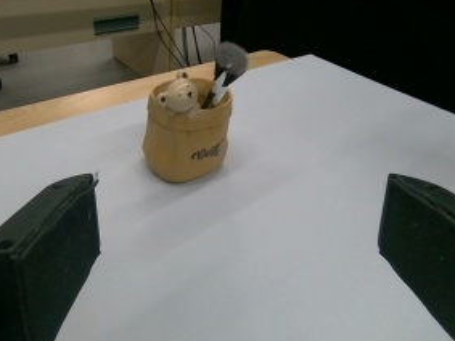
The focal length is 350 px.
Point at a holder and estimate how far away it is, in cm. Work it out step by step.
Location: (187, 139)
Edge pixels: (147, 123), (226, 134)
Apparent span = √((226 − 147)² + (134 − 123)²) = 80 px
Physical span ≈ 7.5 cm
Distance from the camera = focal length × physical span / apparent span = 350 × 7.5 / 80 = 32.8 cm
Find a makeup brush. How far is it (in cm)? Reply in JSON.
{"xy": [225, 66], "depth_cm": 25.2}
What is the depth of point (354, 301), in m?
0.251
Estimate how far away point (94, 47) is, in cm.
229.3
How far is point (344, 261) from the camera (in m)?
0.281
